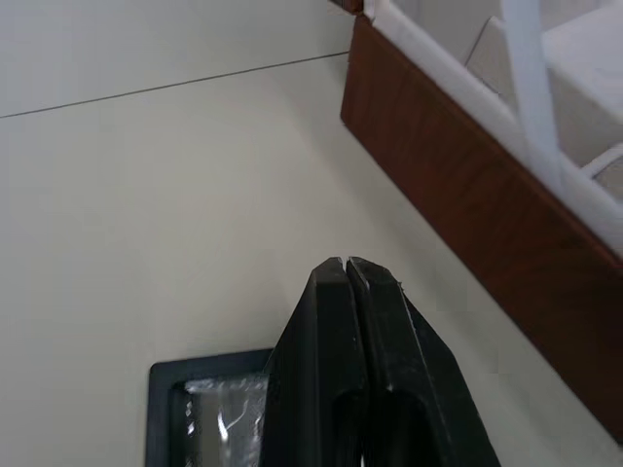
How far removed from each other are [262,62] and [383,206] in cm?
11.2

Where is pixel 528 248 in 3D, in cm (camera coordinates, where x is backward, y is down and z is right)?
(-12.6, 0.5, 7.1)

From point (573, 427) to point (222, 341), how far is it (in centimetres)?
12.7

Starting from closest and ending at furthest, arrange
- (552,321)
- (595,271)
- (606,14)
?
1. (595,271)
2. (552,321)
3. (606,14)

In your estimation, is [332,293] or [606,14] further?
[606,14]

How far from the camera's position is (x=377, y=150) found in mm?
179

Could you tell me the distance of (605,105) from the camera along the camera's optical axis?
0.599ft

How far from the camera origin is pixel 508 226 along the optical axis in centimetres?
12.9

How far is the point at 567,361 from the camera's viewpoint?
13.3 centimetres

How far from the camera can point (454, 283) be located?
0.512ft

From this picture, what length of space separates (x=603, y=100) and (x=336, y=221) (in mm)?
144

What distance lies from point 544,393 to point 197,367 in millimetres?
122

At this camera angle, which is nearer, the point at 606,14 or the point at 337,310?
the point at 337,310

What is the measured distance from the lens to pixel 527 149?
0.373ft

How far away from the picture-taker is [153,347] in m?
0.14

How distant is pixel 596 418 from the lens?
0.437ft

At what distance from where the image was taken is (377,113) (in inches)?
6.52

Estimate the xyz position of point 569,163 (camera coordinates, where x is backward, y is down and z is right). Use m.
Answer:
(-0.109, -0.020, 0.074)

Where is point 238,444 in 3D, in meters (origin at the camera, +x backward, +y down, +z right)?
(-0.119, 0.066, -0.023)

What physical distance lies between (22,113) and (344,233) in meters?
0.18

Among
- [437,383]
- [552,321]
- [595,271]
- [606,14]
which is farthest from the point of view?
[606,14]

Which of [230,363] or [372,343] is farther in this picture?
[230,363]
